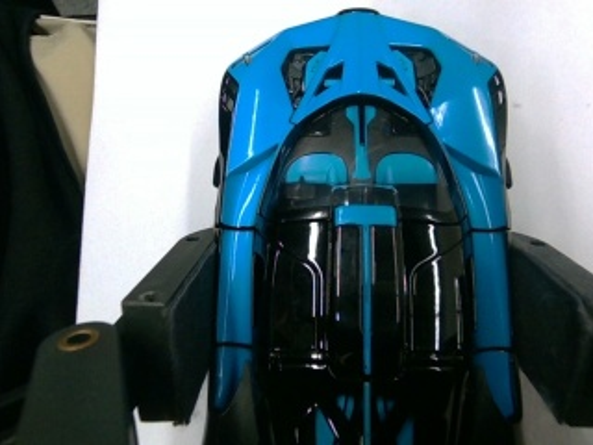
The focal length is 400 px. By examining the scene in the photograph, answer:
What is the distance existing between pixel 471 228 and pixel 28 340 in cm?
19.6

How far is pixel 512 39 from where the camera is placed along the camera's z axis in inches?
4.78

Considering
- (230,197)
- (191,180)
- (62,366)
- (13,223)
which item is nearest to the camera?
(62,366)

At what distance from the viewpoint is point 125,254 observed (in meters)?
0.113

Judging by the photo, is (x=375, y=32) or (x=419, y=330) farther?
(x=375, y=32)

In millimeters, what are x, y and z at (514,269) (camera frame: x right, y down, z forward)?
(42, 9, 74)

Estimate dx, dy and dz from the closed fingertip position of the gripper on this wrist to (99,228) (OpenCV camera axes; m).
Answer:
(-0.070, -0.005, 0.004)

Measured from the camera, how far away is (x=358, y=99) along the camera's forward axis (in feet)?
0.269

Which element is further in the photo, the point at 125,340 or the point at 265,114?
the point at 265,114

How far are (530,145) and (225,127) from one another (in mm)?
88

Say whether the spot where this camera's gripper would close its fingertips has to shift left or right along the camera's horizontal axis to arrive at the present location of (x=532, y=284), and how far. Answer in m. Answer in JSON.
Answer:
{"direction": "right", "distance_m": 0.027}

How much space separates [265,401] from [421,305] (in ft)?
0.102

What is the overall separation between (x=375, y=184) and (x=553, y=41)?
0.307ft

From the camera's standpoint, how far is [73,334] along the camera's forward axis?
62mm

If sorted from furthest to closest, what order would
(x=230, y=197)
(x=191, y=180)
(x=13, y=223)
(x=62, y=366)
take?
(x=13, y=223) → (x=191, y=180) → (x=230, y=197) → (x=62, y=366)

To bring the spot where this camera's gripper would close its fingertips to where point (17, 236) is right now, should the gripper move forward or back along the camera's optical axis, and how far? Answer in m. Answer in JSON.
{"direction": "forward", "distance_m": 0.076}

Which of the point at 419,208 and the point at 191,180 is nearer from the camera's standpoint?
the point at 419,208

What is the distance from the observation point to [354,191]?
73mm

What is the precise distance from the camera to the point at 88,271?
4.45 inches

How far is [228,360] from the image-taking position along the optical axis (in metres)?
0.070

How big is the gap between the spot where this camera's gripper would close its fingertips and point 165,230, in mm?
51

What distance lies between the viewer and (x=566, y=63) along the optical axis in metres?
0.119

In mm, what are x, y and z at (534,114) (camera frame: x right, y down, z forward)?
(71, -32, 116)

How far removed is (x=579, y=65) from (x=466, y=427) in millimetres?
114

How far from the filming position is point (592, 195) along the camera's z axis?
4.31 inches

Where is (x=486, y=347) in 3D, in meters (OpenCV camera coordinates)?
(0.033, 0.022, 0.068)

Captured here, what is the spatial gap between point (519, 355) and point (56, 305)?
19.5 centimetres
